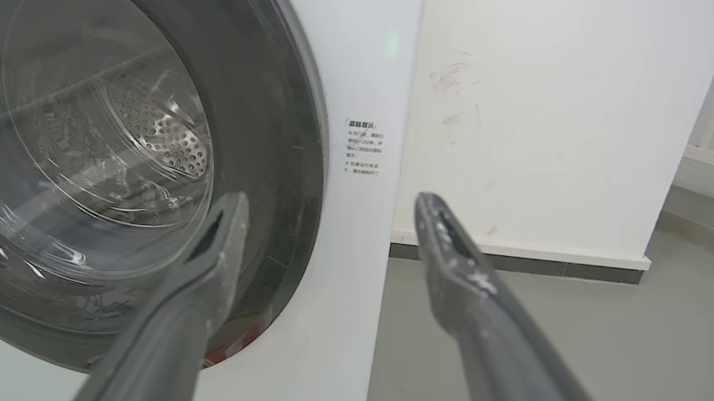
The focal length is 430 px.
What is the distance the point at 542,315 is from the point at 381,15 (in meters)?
0.836

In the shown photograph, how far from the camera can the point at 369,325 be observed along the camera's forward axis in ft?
1.486

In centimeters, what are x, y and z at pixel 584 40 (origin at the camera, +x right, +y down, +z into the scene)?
(43.2, -30.7, 82.5)

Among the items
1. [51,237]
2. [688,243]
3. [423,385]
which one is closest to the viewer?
[51,237]

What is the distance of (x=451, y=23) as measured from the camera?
32.91 inches

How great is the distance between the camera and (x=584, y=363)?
0.830 meters

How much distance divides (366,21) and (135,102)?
25.1 cm

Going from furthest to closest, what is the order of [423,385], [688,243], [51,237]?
[688,243], [423,385], [51,237]

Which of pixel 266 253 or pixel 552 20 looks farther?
pixel 552 20

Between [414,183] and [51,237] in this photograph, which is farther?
[414,183]

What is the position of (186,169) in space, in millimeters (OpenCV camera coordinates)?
(-182, -33, 438)

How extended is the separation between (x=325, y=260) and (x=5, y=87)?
14.74 inches

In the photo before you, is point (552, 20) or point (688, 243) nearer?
point (552, 20)

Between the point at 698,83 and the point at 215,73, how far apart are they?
3.071ft

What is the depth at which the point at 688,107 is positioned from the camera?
2.823ft

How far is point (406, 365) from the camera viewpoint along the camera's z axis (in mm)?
818

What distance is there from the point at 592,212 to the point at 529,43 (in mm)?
412

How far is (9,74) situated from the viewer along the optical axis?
1.291 ft

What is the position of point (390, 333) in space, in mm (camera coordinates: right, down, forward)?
(66, 269, 879)

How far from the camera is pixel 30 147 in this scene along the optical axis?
43.5 centimetres

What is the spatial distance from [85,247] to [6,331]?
126 millimetres

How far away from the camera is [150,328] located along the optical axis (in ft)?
0.237

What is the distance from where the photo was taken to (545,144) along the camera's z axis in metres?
0.927
